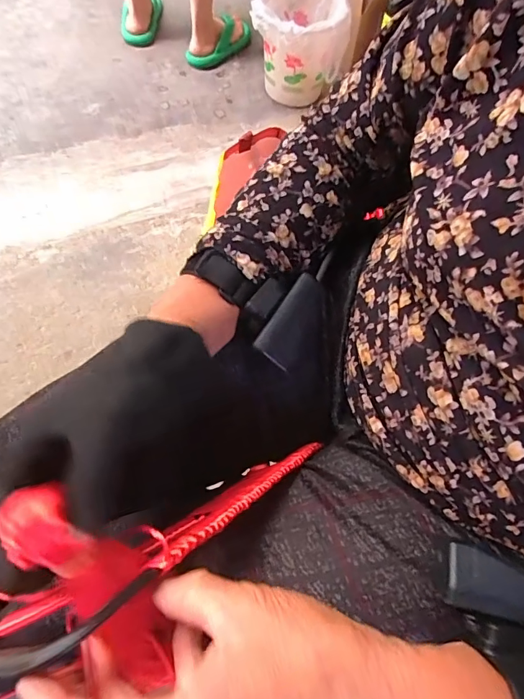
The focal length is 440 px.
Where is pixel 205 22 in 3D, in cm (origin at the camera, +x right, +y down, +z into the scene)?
(-15.1, -89.0, 116.4)

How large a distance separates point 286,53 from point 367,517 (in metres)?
1.10

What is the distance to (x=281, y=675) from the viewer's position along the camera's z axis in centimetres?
18.6

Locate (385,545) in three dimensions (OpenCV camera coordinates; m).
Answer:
(0.081, 0.128, 0.289)

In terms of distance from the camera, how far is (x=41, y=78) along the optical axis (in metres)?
1.19

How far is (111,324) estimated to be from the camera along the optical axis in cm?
88.7

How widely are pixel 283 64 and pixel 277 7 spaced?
0.17 meters

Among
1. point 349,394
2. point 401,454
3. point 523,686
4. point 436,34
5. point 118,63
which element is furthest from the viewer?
point 118,63

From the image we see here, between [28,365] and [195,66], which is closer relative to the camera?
[28,365]

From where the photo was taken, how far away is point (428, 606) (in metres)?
0.28

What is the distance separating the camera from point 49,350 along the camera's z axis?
0.86 m

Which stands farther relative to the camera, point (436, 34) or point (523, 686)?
point (436, 34)

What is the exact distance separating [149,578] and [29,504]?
7.0cm

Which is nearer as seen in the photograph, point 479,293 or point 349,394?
point 479,293

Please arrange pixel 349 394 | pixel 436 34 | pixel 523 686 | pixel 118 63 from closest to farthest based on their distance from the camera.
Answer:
1. pixel 523 686
2. pixel 436 34
3. pixel 349 394
4. pixel 118 63

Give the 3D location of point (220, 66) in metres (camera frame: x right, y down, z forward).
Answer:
(-0.119, -0.817, 1.238)

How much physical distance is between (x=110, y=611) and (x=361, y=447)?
0.20 metres

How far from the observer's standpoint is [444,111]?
8.84 inches

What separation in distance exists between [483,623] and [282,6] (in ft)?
4.40

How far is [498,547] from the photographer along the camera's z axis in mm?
272

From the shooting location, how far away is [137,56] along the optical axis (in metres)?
1.25

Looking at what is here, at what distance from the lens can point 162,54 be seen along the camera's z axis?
124.9 centimetres

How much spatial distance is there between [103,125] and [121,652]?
123.5 cm
